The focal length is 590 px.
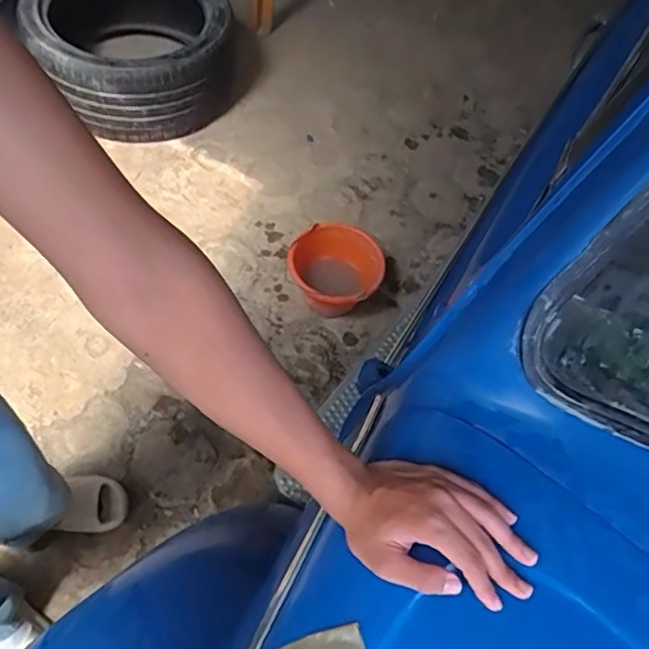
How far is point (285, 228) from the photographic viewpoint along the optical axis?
1.731 m

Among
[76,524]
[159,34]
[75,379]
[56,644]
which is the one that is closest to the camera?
[56,644]

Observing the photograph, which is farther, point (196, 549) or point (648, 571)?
point (196, 549)

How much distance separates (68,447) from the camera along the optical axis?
51.96 inches

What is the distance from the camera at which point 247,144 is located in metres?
1.852

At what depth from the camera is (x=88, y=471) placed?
131.0 cm

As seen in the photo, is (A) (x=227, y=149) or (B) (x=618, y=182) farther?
(A) (x=227, y=149)

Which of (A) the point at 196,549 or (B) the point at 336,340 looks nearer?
(A) the point at 196,549

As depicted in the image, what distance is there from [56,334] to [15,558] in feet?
1.717

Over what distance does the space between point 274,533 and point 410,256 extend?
1.028 m

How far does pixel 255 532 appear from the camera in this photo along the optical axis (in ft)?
2.992

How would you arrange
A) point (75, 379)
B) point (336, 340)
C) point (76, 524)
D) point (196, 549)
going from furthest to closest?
point (336, 340)
point (75, 379)
point (76, 524)
point (196, 549)

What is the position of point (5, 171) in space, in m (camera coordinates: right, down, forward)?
(-0.153, -0.074, 0.283)

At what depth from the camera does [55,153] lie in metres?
0.288

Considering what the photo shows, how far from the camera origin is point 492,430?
1.722 ft

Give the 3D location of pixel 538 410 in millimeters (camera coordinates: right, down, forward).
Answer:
(187, 75, 514)

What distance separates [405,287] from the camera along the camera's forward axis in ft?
5.596

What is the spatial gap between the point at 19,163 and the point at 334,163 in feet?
5.409

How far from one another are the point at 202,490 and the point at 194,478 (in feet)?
0.107

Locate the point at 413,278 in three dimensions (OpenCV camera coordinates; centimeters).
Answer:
(25.7, -13.2, 169.7)

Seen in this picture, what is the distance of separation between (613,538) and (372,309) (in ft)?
3.782

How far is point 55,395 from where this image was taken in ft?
4.500

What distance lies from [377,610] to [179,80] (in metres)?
1.568
